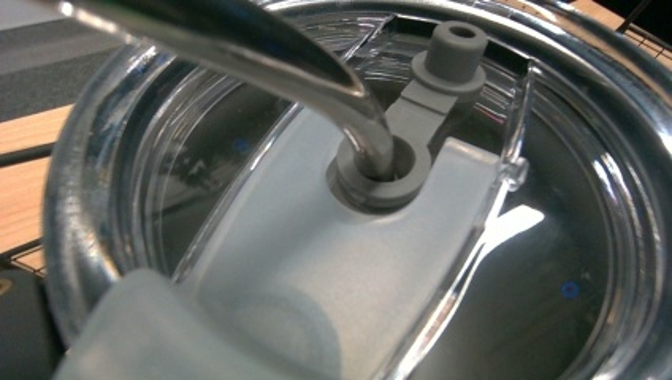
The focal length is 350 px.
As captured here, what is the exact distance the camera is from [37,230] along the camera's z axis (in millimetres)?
215

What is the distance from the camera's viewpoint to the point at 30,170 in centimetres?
23.9

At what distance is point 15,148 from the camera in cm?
25.0

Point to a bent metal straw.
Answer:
(262, 54)

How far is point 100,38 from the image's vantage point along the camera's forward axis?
1.326 m

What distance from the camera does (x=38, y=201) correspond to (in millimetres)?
226

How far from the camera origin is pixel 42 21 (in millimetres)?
1296

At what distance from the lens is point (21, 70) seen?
1.214 metres

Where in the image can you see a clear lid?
(276, 262)
